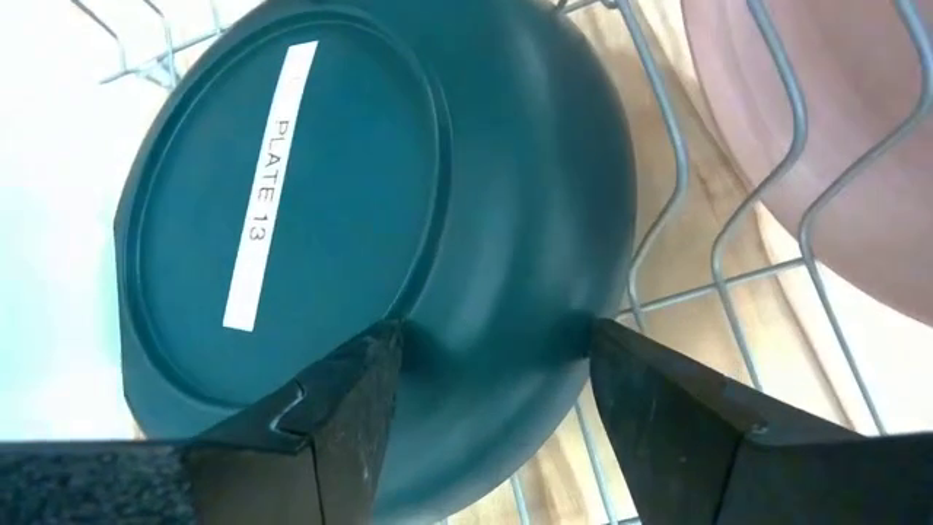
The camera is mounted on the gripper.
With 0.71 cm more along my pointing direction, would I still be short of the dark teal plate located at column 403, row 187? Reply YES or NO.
YES
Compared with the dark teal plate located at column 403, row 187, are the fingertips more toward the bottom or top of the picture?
bottom
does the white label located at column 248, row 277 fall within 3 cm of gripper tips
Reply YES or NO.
NO
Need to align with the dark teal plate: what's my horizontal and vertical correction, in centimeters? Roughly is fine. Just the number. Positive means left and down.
3, -3
